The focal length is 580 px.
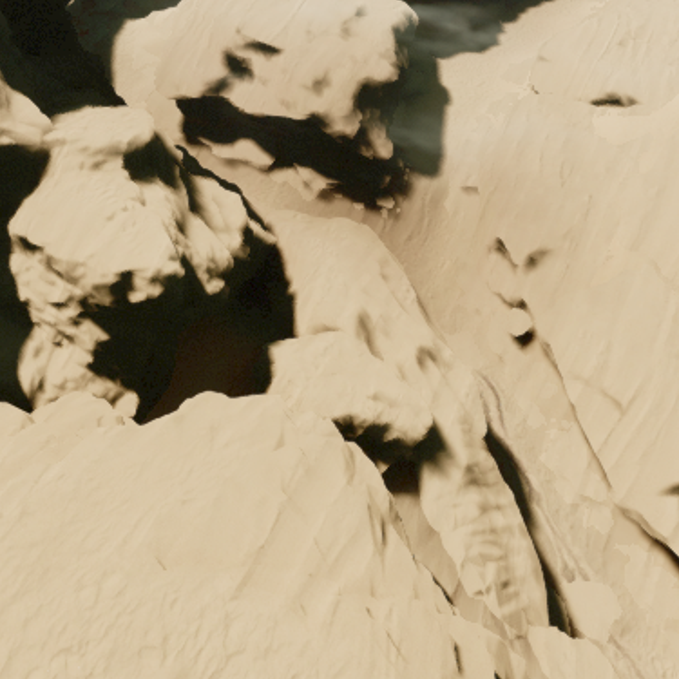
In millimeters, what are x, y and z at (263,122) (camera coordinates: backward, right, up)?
(-34297, -4782, 13643)

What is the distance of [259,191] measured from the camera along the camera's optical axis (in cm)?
3378

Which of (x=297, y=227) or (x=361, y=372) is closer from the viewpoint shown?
(x=361, y=372)

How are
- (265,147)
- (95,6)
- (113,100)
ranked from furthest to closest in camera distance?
(95,6) → (265,147) → (113,100)

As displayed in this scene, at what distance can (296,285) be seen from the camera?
26.1m

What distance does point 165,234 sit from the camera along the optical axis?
18064mm

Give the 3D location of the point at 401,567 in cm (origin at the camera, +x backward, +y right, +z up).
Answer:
(-1704, 149, -596)

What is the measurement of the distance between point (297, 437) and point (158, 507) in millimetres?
4918

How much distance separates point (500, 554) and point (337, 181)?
21.3 m

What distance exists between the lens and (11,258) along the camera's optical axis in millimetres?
18730

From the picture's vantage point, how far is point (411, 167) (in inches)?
1461

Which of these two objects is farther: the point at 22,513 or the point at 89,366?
the point at 89,366

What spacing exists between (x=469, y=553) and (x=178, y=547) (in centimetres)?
1184

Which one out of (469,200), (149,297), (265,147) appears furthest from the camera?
(469,200)

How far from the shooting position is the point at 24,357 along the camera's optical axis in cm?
1822

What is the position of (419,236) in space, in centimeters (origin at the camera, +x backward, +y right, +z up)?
(-3540, 463, 645)

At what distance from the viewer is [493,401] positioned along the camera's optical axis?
3119 cm

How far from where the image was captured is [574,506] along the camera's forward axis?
29658mm

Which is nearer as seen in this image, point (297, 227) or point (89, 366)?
point (89, 366)

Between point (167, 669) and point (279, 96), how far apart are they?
29289mm

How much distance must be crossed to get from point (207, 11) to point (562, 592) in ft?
119

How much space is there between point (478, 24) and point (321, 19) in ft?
62.8

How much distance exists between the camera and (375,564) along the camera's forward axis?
54.4 ft
